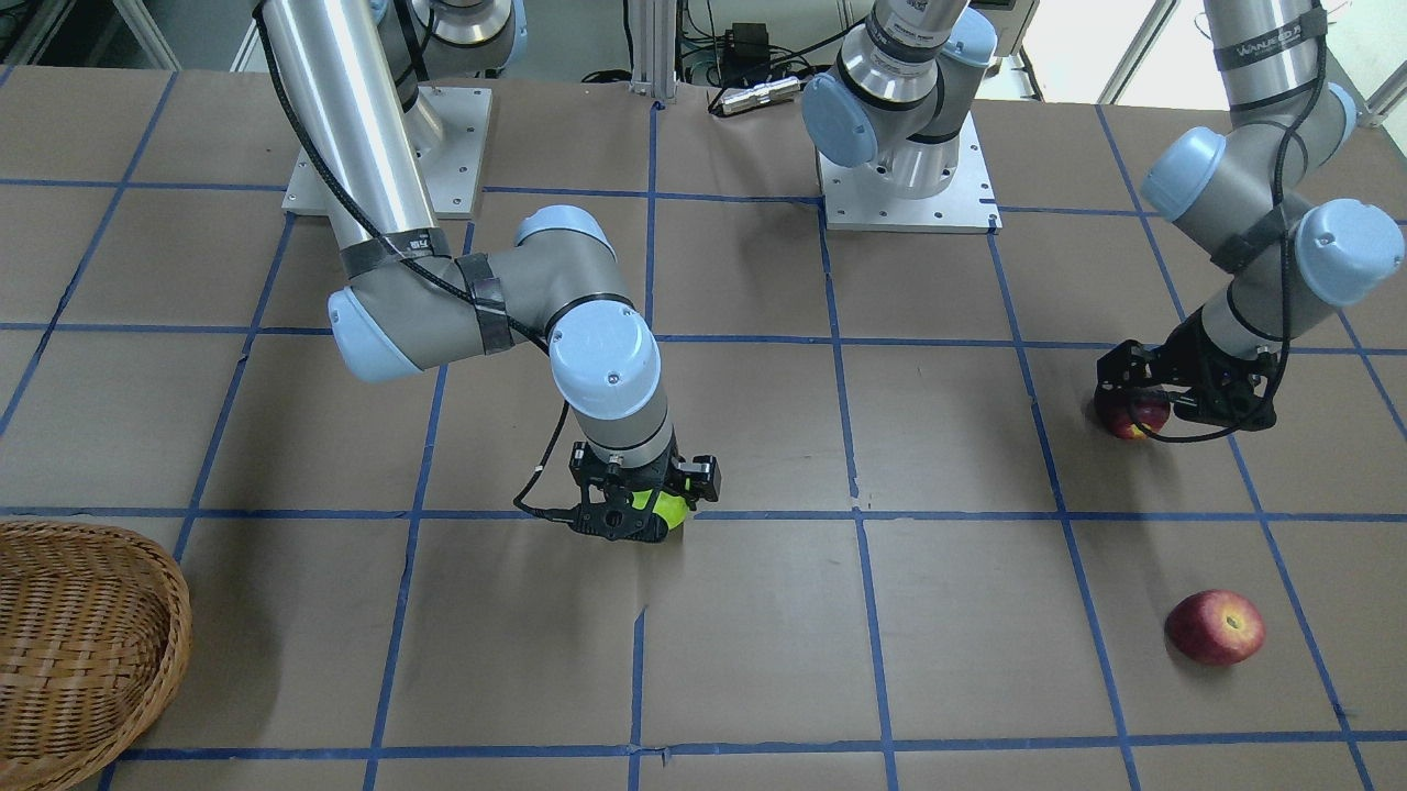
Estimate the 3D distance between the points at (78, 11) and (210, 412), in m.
2.499
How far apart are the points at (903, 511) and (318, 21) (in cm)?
71.4
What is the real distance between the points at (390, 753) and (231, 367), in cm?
50.4
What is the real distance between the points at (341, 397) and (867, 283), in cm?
68.1
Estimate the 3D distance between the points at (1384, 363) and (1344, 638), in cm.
40.6
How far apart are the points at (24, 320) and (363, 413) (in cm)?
45.1
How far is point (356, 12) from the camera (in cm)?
55.9
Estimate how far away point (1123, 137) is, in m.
1.209
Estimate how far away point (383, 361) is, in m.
0.576
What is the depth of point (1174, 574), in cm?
84.9
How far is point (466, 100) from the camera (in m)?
1.155
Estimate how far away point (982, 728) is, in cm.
76.1
